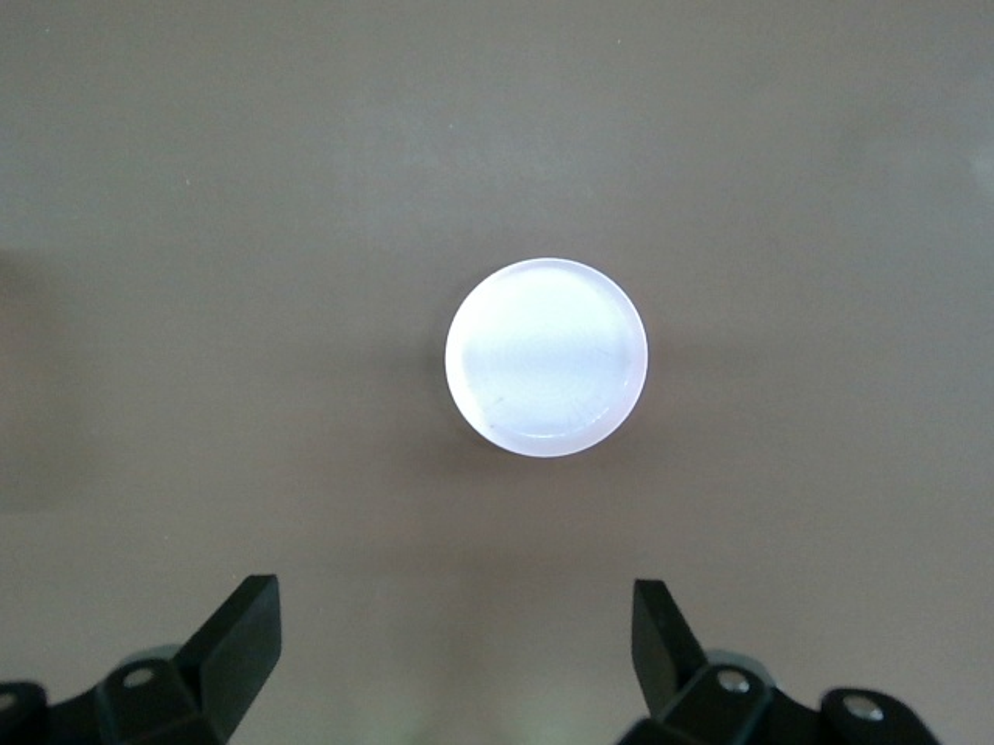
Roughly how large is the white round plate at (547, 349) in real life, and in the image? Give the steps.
Physical span ≈ 18.5 cm
Opposite edges: (476, 427), (618, 285)
Apparent span = sqrt((618 - 476)^2 + (427 - 285)^2) = 201 px
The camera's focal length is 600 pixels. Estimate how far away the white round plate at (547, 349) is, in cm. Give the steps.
Distance = focal length * physical span / apparent span = 600 * 18.5 / 201 = 55.2 cm
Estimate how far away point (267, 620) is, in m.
0.145
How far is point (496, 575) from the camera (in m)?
0.613
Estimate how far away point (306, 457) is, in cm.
58.8
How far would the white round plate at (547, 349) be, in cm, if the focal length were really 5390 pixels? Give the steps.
Distance = focal length * physical span / apparent span = 5390 * 18.5 / 201 = 496.1 cm
